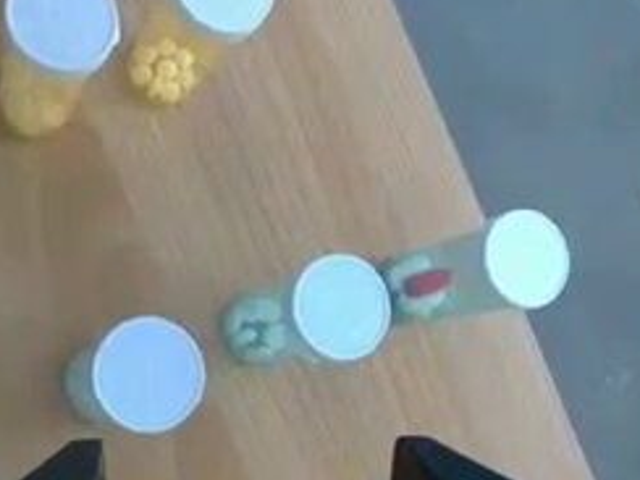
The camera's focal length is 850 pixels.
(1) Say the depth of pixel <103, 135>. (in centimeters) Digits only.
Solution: 25.7
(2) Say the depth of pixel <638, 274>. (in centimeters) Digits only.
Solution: 163.9
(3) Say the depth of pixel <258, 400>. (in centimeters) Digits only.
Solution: 26.5
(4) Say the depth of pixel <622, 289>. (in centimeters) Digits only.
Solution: 161.8
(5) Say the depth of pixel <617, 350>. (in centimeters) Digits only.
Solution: 159.0
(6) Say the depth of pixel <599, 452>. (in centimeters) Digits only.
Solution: 153.9
